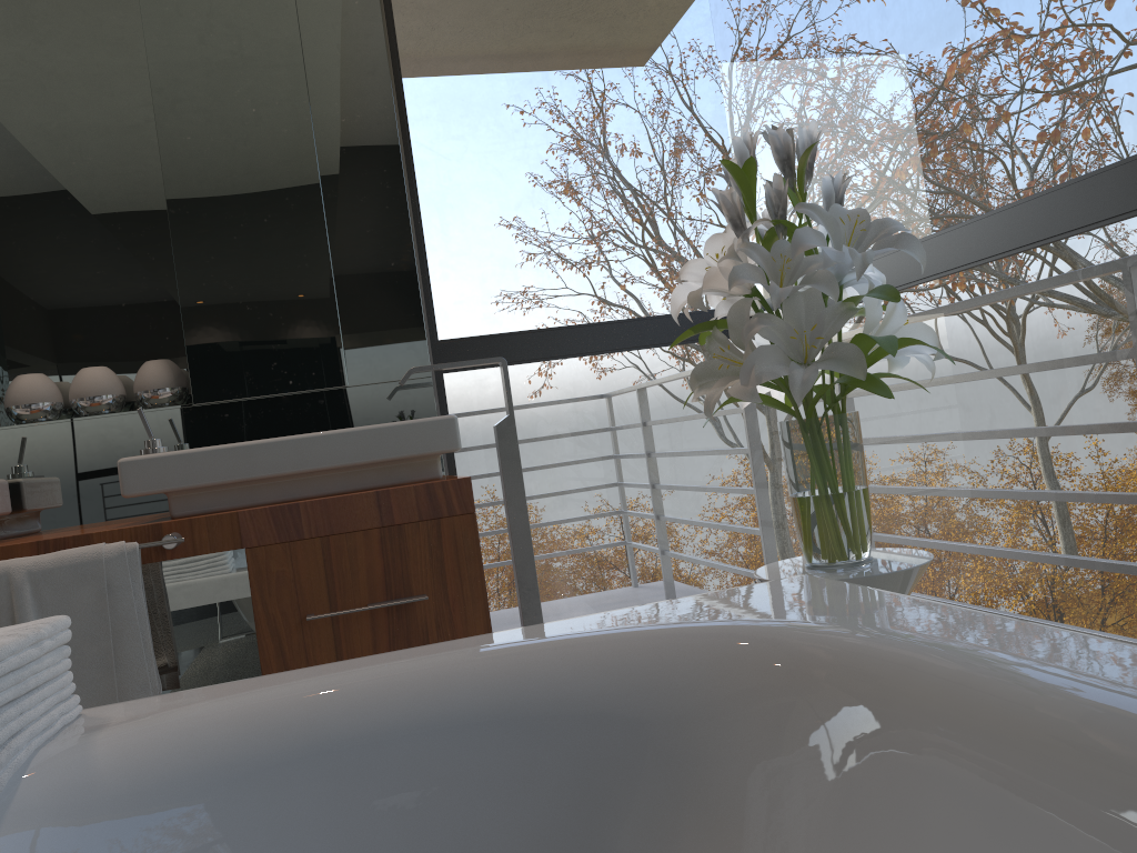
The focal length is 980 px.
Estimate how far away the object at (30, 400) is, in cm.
255.4
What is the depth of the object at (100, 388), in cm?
259.1
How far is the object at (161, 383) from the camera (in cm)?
262.9
